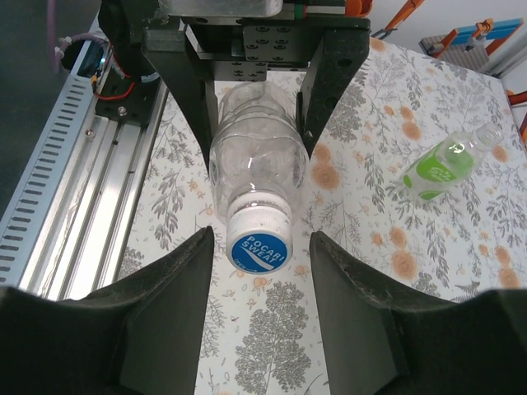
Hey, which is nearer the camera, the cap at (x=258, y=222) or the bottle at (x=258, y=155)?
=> The cap.
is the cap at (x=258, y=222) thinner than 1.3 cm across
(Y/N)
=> N.
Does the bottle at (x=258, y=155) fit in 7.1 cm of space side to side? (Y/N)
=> Y.
